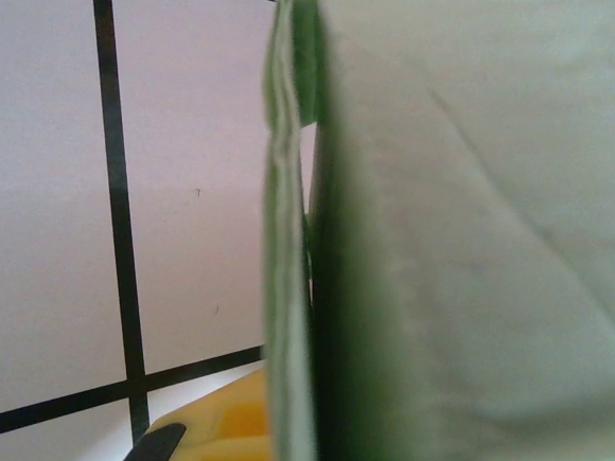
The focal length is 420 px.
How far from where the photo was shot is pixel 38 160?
87 millimetres

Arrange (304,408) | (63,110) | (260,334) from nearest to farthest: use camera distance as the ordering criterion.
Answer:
1. (304,408)
2. (63,110)
3. (260,334)

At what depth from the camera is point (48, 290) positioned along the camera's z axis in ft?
0.29

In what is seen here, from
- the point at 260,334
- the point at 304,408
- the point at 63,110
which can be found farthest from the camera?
the point at 260,334

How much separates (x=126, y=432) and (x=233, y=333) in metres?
0.03

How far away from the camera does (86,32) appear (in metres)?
0.09

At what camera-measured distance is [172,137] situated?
4.04 inches

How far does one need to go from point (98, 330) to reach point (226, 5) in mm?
88

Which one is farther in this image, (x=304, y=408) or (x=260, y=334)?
(x=260, y=334)

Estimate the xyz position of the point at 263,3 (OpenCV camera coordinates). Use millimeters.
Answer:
(-12, -64, 118)

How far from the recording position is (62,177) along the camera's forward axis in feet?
0.29

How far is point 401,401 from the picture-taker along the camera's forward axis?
7.4 centimetres

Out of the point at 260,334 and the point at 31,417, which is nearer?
the point at 31,417

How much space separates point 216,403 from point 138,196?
0.168 feet

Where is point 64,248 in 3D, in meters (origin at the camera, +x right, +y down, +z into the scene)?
(-0.051, 0.004, 0.089)

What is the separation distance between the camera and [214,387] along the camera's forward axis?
10.6cm

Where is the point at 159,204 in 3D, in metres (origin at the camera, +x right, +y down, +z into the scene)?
(-0.035, -0.006, 0.100)

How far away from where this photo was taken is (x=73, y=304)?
0.294ft

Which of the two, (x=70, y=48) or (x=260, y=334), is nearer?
(x=70, y=48)

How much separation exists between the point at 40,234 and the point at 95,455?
49mm

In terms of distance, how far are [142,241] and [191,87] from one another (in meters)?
0.04

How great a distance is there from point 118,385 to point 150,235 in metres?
0.03

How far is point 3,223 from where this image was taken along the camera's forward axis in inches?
3.29
